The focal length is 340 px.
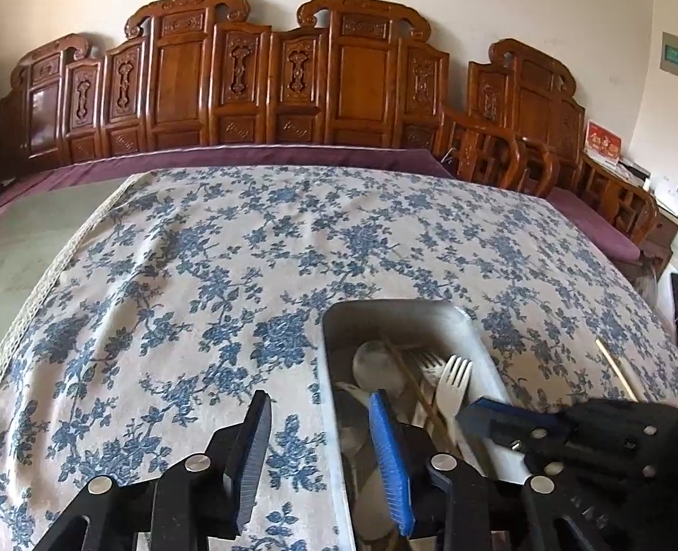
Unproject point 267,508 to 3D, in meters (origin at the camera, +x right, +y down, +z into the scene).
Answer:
(-0.044, 0.145, 0.170)

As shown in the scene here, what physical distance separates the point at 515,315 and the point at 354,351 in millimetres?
215

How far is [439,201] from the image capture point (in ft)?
1.936

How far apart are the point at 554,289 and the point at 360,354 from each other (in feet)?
1.103

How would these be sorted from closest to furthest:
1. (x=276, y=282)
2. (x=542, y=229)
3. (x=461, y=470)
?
(x=461, y=470) < (x=276, y=282) < (x=542, y=229)

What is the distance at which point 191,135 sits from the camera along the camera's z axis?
1.143 m

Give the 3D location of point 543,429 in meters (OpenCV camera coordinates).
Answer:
(0.104, 0.073, 0.131)

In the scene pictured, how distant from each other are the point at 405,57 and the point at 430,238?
3.463 feet

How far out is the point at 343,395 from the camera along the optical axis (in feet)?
0.762

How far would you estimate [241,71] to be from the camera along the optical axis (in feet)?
3.524

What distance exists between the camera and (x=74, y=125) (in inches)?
39.81

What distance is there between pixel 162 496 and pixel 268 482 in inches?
5.89

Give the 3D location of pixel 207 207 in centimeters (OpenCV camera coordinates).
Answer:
(-19.9, -10.9, 48.1)

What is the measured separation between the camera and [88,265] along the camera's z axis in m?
0.346

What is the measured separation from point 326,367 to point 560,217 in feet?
2.475

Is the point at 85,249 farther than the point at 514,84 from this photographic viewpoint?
No

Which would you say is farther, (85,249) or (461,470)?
(85,249)

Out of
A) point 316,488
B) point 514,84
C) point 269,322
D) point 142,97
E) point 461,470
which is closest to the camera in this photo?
point 461,470

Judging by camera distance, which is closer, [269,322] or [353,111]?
[269,322]

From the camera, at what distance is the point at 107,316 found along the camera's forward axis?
0.274 metres

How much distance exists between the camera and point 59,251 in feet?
1.198

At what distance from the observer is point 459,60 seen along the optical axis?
1.164 m

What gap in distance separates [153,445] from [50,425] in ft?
0.340
